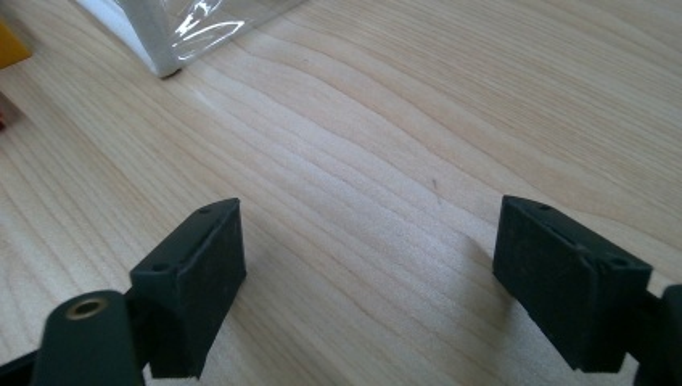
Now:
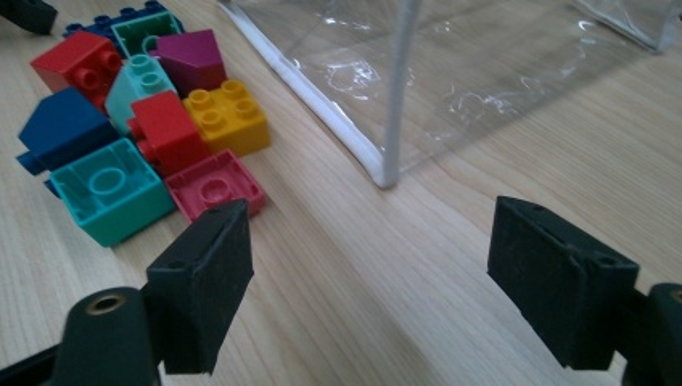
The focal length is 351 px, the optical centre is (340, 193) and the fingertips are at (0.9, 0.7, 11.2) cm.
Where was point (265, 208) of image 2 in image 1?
[13, 123]
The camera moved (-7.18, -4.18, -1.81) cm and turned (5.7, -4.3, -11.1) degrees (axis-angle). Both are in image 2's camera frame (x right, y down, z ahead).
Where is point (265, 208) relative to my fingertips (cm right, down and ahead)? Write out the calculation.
Match in image 1: (13, 123)
Lens distortion: small
Without the rotation = (13, 123) rotated by (-5.7, 4.3, 11.1) degrees = (80, 108)
Disparity in x = 80 − 265 = -185 px
Pixels from centre = 80 − 340 = -260 px
Depth = (focal length × move right − pixels from centre × move ahead) ÷ disparity = (351 × (-7.18) − (-260) × (-1.81)) ÷ (-185) = (-2520.18 − 470.6) ÷ (-185) = -2990.78 ÷ (-185) = 16.2 cm
Right of the camera = (x − centre x) × depth ÷ focal length = (265 − 340) × 16.2 ÷ 351 = -3.5 cm
Down from the camera = (y − centre y) × depth ÷ focal length = (208 − 193) × 16.2 ÷ 351 = 0.7 cm
From the fingertips = (right, down, depth) − fingertips = (-3.5, 0.7, 16.2) − (0.9, 0.7, 11.2) = (-4.4, 0.0, 5.0) cm
Between the fingers? no
